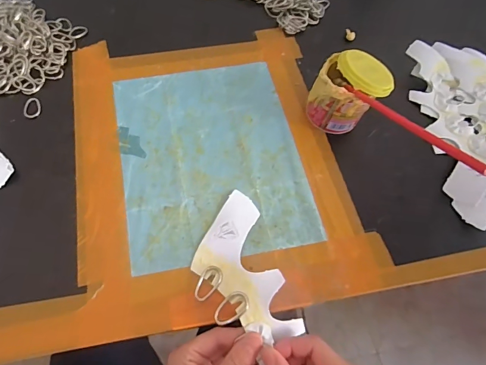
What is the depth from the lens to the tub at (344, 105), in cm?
41.0
